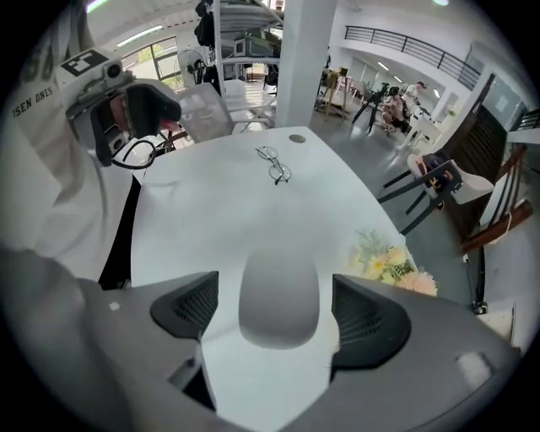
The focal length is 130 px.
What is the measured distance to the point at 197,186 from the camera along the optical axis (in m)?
0.27

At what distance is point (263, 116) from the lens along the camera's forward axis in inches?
62.05

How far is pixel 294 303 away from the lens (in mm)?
174

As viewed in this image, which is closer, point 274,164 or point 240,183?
point 240,183

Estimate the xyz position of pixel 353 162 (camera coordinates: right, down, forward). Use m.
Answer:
(0.855, -0.533, 1.171)

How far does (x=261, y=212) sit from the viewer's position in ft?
0.82

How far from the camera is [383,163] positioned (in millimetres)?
1250

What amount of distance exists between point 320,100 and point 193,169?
2599 millimetres

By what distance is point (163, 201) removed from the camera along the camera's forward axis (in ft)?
0.80

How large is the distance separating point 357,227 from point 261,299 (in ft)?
0.77

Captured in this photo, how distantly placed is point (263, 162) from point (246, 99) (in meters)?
1.23

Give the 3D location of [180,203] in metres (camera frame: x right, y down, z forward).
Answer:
(-0.205, -0.019, 0.244)

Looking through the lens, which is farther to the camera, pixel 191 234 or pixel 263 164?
pixel 263 164

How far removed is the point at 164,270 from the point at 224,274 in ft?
0.40

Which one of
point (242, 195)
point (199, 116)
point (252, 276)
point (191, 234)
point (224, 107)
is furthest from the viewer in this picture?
point (224, 107)

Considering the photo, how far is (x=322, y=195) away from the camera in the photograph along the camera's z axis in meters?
0.28

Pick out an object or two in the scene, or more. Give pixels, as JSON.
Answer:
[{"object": "fan", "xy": [192, 64]}]

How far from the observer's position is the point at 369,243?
0.739ft
